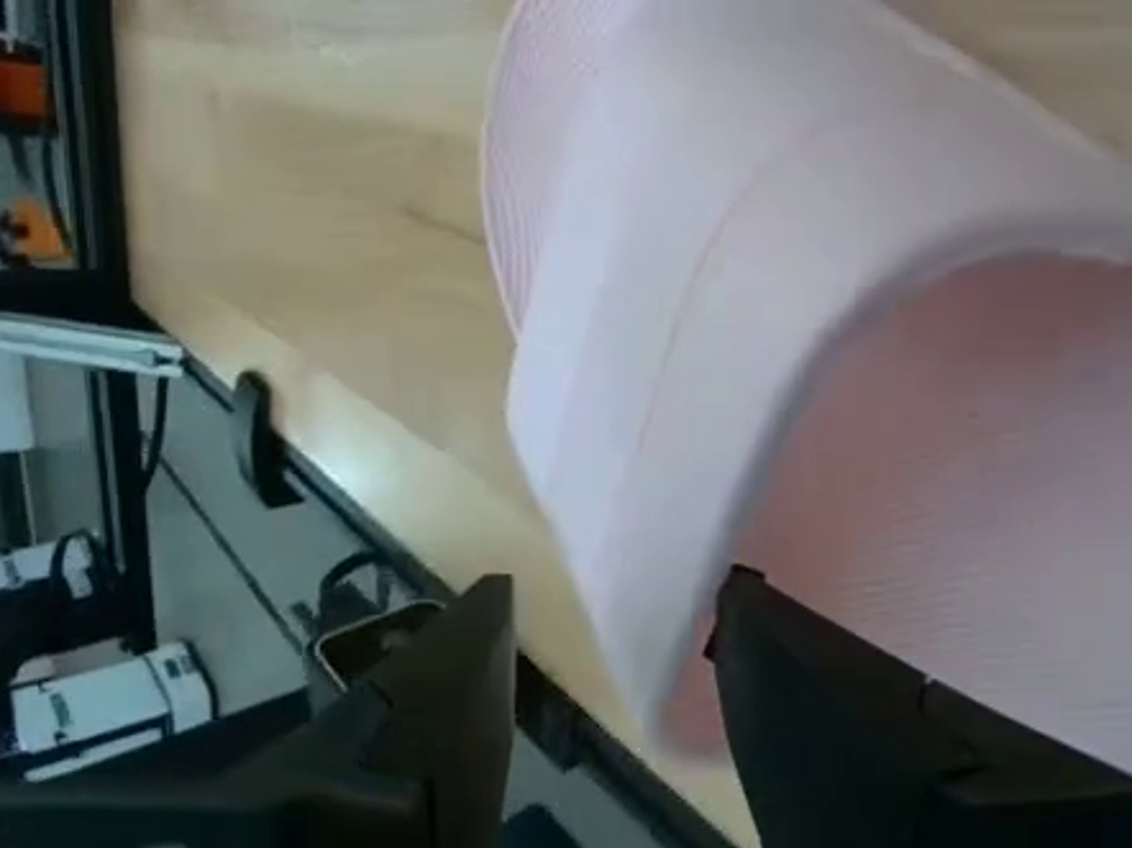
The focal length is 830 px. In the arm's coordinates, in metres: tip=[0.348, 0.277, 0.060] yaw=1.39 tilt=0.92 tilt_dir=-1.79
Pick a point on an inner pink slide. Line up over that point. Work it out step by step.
Inner pink slide: at (913, 375)
Going straight down, the gripper lands at: (643, 593)
Offset right in the image ≈ 0.008 m
Offset up in the image ≈ 0.025 m
Image right, in the arm's axes = (cos(yaw), sin(yaw)) = (cos(1.39), sin(1.39)) = (0.180, 0.984)
Image up, in the arm's axes = (-sin(yaw), cos(yaw)) = (-0.984, 0.180)
Move = offset right * image right + offset up * image up = 0.008 * (0.180, 0.984) + 0.025 * (-0.984, 0.180) = (-0.023, 0.012) m
Target = tip + move = (0.348, 0.277) + (-0.023, 0.012) = (0.325, 0.289) m
Length of the move = sqrt((-0.023)^2 + 0.012^2) = 0.026 m
Lined up before the move (within 0.02 m)? 0.026 >= 0.02, so no
